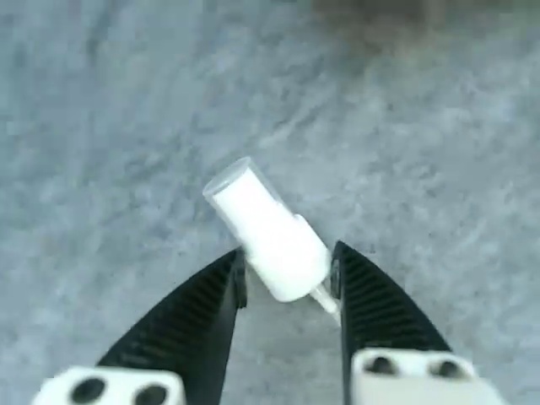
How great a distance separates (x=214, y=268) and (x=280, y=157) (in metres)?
0.040

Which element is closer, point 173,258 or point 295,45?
point 295,45

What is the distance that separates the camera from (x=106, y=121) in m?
0.116

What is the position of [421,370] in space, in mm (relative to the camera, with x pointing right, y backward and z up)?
(30, -74, -33)

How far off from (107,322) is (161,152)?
75mm

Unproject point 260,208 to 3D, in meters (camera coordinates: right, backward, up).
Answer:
(-0.003, -0.116, -0.002)

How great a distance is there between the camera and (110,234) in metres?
0.132

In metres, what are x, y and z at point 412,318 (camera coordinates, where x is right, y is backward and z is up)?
(0.034, -0.091, -0.028)

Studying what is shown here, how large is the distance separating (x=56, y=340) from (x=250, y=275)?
0.281ft

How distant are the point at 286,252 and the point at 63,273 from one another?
84 mm

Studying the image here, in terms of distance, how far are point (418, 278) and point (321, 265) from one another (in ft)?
0.125

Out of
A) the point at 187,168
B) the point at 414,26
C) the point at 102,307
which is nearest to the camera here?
the point at 414,26

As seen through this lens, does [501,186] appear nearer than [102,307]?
Yes

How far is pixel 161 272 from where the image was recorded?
0.138m

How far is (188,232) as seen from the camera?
0.428 ft

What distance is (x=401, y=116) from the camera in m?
0.111

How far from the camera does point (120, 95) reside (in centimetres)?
11.2

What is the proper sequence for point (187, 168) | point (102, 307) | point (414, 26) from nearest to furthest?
point (414, 26), point (187, 168), point (102, 307)

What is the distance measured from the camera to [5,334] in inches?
6.05

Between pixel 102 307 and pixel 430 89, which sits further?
pixel 102 307

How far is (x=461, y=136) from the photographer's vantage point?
0.366 feet

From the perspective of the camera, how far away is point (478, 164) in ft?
0.377

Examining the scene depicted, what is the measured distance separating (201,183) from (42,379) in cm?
11.8
